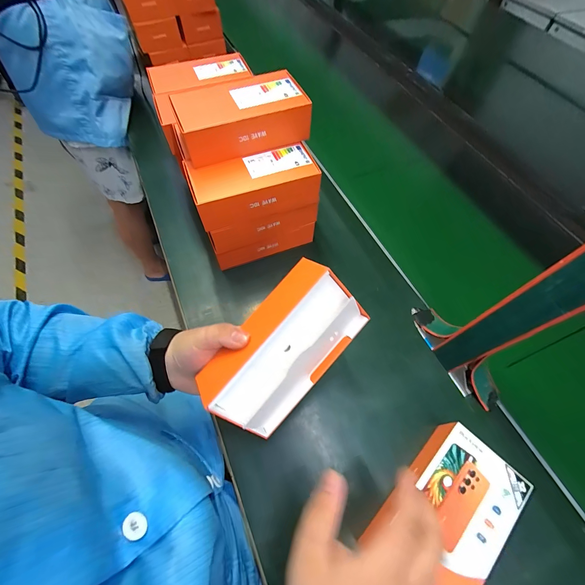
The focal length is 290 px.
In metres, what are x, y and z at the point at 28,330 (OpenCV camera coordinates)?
(-0.295, 0.042, 0.324)

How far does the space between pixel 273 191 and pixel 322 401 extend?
1.046 feet

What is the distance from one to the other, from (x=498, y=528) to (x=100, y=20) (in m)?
1.06

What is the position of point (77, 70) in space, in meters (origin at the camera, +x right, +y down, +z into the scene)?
(-0.463, -0.477, 0.622)

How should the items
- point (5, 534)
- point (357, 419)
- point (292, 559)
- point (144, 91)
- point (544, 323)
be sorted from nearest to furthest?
1. point (5, 534)
2. point (292, 559)
3. point (544, 323)
4. point (357, 419)
5. point (144, 91)

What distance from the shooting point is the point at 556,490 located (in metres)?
0.39

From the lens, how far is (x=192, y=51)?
767 mm

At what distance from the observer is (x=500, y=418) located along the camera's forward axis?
1.383 ft

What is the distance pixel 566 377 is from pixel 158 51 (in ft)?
4.02

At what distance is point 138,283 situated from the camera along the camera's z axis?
1.61 metres

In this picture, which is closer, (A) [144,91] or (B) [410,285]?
(B) [410,285]

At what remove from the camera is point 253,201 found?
430 millimetres

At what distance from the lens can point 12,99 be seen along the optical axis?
5.999 feet

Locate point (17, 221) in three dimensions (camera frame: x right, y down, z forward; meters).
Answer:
(-1.463, -0.379, 1.539)

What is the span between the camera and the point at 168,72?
564 millimetres

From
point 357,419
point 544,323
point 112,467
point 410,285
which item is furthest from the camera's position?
point 410,285

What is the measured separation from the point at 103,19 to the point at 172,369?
2.423 ft

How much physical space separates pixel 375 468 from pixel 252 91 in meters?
0.57

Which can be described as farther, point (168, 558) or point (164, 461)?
point (164, 461)

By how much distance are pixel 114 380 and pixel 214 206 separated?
255mm

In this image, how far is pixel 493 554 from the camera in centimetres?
30.8

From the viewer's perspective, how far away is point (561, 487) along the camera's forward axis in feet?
1.30

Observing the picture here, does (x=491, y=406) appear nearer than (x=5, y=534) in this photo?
No
